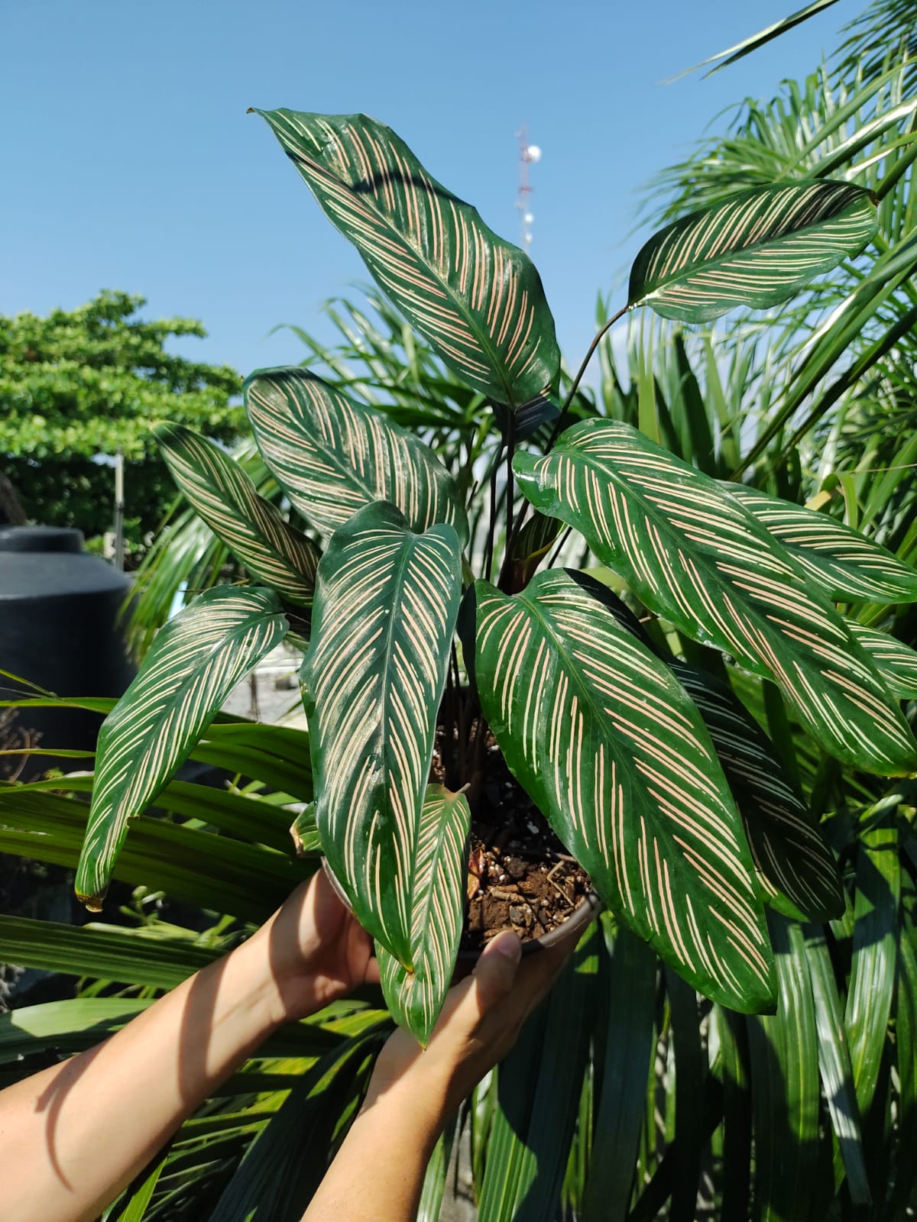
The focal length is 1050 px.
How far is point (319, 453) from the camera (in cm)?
70.7
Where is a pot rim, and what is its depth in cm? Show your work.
Pixel: (532, 945)
Endpoints: (339, 898), (584, 928)
Size in the image = sqrt((584 - 339)^2 + (928 - 898)^2) = 247 px
Real size ≈ 16.1 cm
Depth = focal length * real size / size in the image = 1050 * 16.1 / 247 = 68.4 cm
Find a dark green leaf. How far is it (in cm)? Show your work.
Pixel: (752, 248)
Endpoints: (627, 297), (874, 205)
Size in the image = sqrt((874 - 627)^2 + (297 - 205)^2) = 264 px
Real size ≈ 17.2 cm
Depth = focal length * real size / size in the image = 1050 * 17.2 / 264 = 68.4 cm
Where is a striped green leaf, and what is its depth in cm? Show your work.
Pixel: (379, 708)
Endpoints: (376, 939), (383, 502)
Size in the image = sqrt((383 - 376)^2 + (939 - 502)^2) = 437 px
Real size ≈ 21.7 cm
Depth = focal length * real size / size in the image = 1050 * 21.7 / 437 = 52.1 cm
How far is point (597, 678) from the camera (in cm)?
56.1
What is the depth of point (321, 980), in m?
0.760
